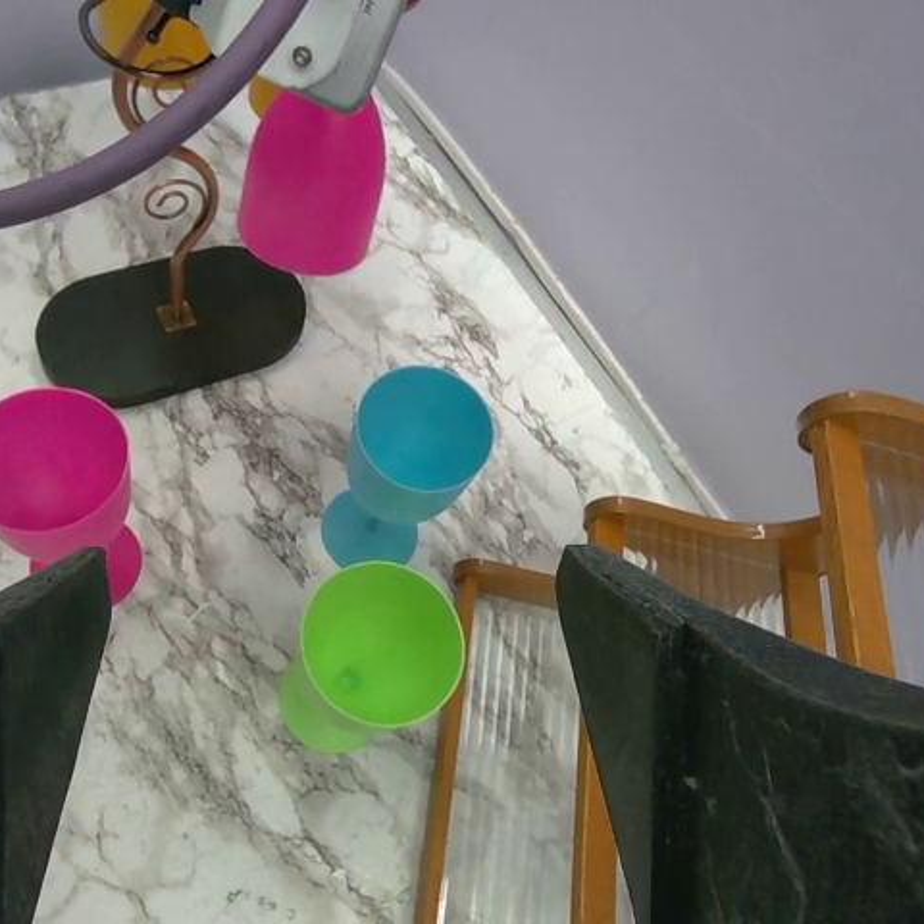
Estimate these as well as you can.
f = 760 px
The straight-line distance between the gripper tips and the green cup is 33.2 cm.
